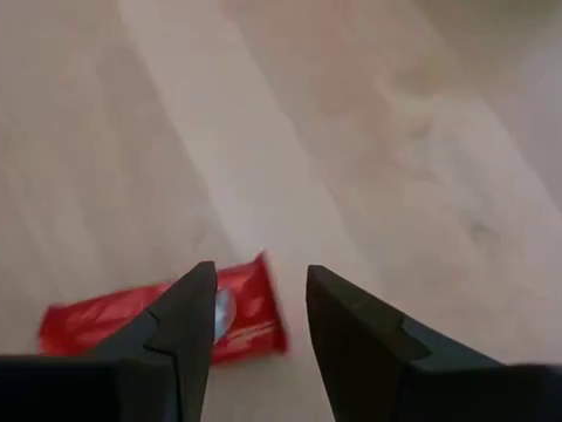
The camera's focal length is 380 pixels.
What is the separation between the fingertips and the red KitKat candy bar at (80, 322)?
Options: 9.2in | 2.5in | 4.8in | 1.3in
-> 2.5in
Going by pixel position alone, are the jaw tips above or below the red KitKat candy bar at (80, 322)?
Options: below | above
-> above
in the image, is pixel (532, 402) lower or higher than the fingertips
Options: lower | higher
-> lower
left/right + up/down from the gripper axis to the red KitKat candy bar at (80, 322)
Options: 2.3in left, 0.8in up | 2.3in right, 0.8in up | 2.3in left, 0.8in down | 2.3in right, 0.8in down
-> 2.3in left, 0.8in down
